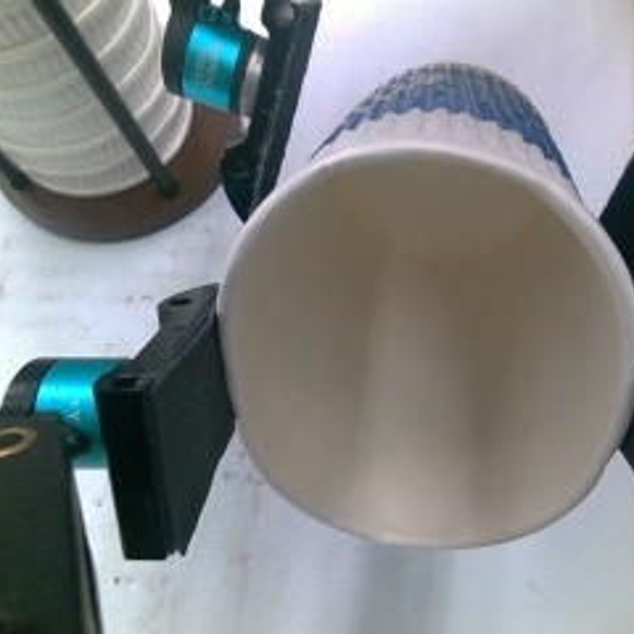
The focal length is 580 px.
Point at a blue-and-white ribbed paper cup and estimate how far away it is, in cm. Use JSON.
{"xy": [431, 336], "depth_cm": 14.5}
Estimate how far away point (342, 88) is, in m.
0.264
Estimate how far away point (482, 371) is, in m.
0.128
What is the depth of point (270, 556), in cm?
19.4
